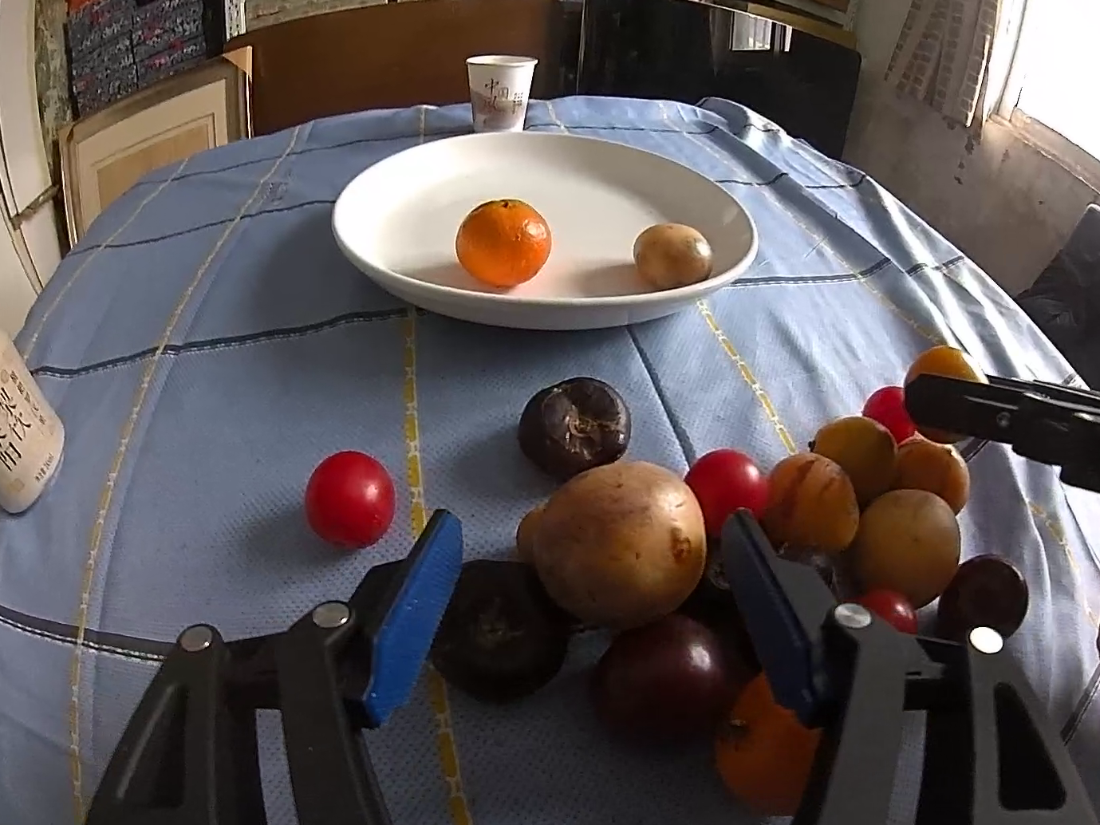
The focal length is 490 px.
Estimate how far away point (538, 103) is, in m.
0.530
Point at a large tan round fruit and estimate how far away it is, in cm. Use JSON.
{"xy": [618, 542], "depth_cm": 11.0}
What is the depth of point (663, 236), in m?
0.245
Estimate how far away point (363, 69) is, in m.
0.935
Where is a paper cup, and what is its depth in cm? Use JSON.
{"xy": [500, 92], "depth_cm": 41.7}
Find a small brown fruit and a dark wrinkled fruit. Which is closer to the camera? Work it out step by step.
Small brown fruit: pixel (672, 256), depth ≈ 24.2 cm
Dark wrinkled fruit: pixel (572, 426), depth ≈ 17.6 cm
Compare the depths: 17.6 < 24.2
Closer: dark wrinkled fruit
